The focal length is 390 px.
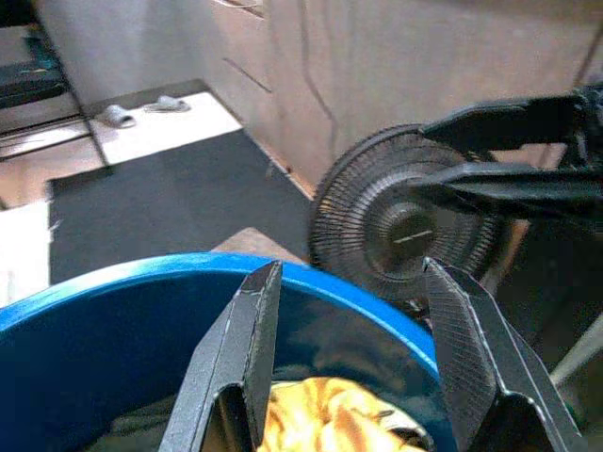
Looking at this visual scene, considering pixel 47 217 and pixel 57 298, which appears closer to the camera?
pixel 57 298

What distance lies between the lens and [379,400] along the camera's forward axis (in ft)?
0.708

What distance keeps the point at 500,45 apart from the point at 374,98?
0.307 m

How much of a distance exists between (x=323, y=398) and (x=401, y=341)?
66mm

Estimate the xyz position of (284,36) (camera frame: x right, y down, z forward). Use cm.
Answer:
(-5.8, -51.9, 105.8)

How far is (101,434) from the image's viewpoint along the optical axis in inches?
10.23

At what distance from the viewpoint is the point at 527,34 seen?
1.691 feet

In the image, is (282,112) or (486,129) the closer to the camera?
(486,129)

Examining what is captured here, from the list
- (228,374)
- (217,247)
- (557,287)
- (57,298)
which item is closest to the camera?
(228,374)

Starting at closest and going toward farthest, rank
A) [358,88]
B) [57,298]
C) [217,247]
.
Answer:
[57,298] < [358,88] < [217,247]

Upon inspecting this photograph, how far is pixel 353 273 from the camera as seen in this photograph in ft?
1.964

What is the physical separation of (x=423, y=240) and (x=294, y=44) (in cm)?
69.1

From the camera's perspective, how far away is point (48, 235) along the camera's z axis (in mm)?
1176

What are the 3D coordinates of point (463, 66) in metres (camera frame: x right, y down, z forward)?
(0.252, -0.253, 0.614)

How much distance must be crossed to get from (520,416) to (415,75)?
727mm

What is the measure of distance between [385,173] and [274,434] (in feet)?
1.355

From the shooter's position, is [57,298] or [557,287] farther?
[557,287]

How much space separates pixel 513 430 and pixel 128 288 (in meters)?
0.194

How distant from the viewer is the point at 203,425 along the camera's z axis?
6.3 centimetres

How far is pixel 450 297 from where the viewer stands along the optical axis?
3.59 inches

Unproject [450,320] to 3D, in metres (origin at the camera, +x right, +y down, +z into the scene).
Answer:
(0.034, 0.022, 0.089)

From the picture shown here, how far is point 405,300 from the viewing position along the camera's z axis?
63.5 centimetres

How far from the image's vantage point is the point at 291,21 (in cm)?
99.8
